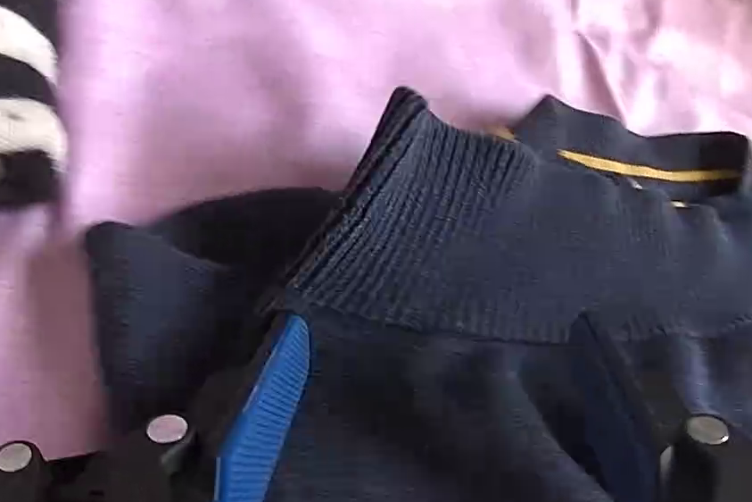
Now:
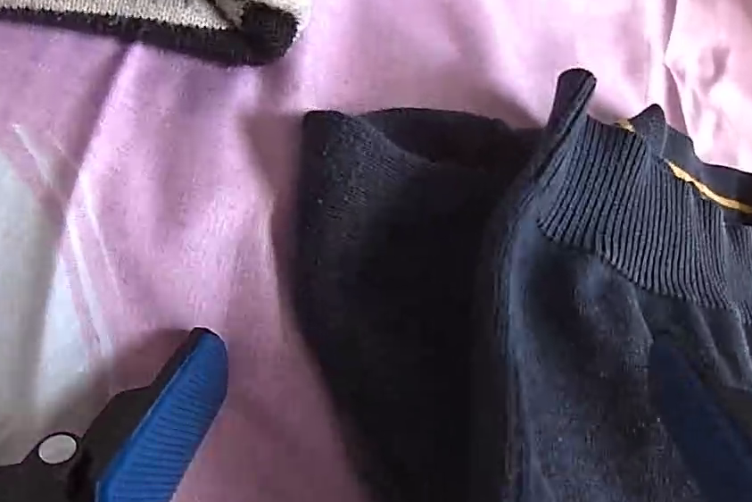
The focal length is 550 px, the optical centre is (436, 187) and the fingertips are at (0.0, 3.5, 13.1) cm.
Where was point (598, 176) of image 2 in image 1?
[444, 220]
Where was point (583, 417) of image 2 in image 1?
out of view
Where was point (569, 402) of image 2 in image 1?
out of view
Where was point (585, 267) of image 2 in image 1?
[423, 350]
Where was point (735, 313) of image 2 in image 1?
[683, 333]
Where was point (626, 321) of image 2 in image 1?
[496, 402]
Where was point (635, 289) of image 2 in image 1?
[515, 352]
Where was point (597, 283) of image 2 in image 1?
[445, 365]
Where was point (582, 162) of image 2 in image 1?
[417, 209]
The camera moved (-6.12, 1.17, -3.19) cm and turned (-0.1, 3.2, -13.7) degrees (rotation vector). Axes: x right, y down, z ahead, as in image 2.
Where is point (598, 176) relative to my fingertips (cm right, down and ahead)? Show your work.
Same point in image 1: (444, 220)
Lens distortion: small
Without the rotation = (444, 220) rotated by (0.1, -3.2, 13.7) degrees = (406, 216)
Shift in x = 406 − 598 = -192 px
Pixels from centre = 406 − 436 = -30 px
Depth = (focal length × move right − pixels from centre × move ahead) / shift = (550 × (-6.12) − (-30) × (-3.19)) / (-192) = (-3366 − 95.7) / (-192) = -3461.7 / (-192) = 18.0 cm
Right of the camera ≈ 5.5 cm
Down from the camera ≈ -0.4 cm
From the fingertips = (right, down, depth) − fingertips = (5.5, -0.4, 18.0) − (0.0, 3.5, 13.1) = (5.5, -3.9, 4.9) cm
Between the fingers? no
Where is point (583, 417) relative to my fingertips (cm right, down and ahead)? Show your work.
Same point in image 1: out of view, so can't triangulate
Depth by eye ≈ 13.7 cm
Right of the camera ≈ 4.0 cm
Down from the camera ≈ 6.3 cm
From the fingertips = (right, down, depth) − fingertips = (4.0, 6.3, 13.7) − (0.0, 3.5, 13.1) = (4.0, 2.8, 0.6) cm
Between the fingers? no
